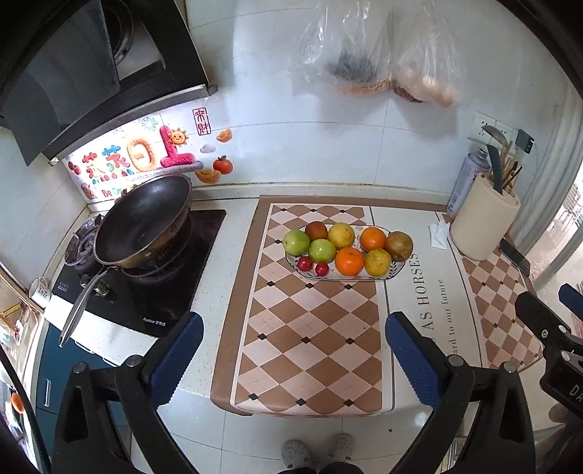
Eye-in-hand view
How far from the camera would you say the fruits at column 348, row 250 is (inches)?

18.0 in.

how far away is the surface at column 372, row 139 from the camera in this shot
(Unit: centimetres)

50.8 cm.

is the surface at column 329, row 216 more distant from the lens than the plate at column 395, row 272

Yes.

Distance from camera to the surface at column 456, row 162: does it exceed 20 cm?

Yes.

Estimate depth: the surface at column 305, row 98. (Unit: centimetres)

44.1 cm.

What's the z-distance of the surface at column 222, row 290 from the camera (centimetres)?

47.6 cm.

